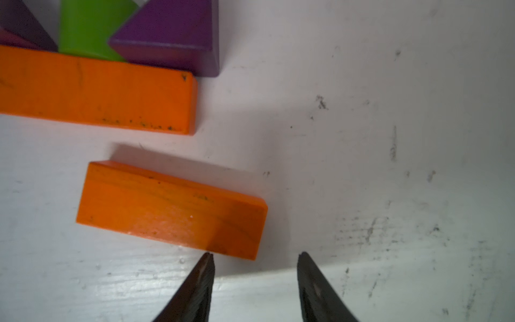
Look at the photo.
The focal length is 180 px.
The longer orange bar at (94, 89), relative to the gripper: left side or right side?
I'd say left.
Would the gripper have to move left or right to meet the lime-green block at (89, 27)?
Left, no doubt.
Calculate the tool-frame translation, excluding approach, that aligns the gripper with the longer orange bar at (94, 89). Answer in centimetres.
It's 7.5 cm left and 7.8 cm up.
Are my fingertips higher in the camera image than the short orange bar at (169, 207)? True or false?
False.
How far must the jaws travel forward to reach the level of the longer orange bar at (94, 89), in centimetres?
About 2.5 cm along the axis.
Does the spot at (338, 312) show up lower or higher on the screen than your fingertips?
In the image, the spot at (338, 312) appears lower than the fingertips.
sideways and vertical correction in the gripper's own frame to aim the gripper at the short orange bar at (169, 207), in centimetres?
Go 4.3 cm left and 2.9 cm up.
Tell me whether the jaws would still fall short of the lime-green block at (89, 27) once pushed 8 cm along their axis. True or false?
False.
